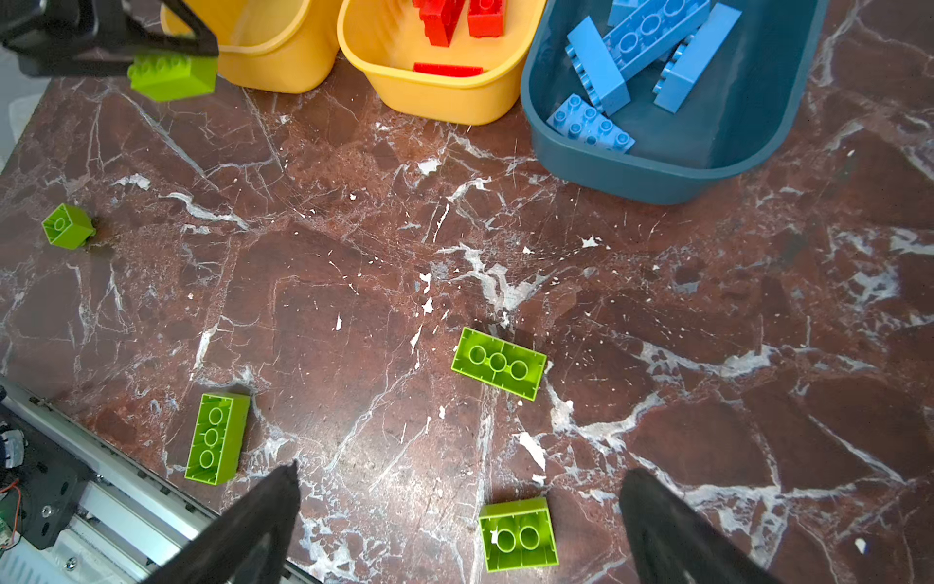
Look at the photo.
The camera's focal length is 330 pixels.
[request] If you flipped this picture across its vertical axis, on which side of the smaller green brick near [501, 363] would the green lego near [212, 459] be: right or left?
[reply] right
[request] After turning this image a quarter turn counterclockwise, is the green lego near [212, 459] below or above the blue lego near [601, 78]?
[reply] below
